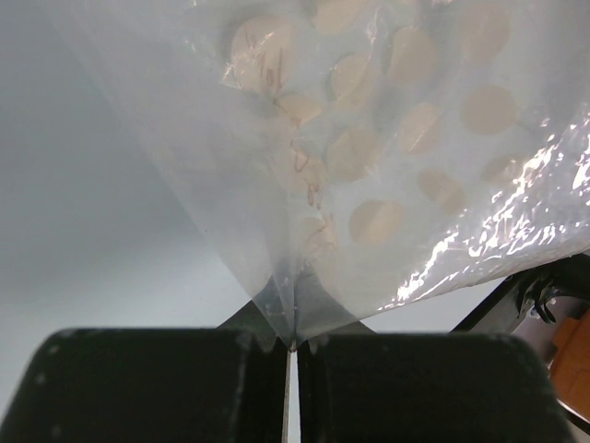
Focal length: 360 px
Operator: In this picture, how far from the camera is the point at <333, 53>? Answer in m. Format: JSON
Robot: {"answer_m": 0.159}
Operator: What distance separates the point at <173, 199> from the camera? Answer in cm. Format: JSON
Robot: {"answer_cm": 14.7}
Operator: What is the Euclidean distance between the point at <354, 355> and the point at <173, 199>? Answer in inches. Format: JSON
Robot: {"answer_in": 5.1}
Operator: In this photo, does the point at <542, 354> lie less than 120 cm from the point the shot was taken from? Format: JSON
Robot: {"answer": true}
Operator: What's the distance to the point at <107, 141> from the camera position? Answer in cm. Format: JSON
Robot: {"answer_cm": 12.4}
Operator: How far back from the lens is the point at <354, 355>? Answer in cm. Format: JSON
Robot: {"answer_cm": 3.2}
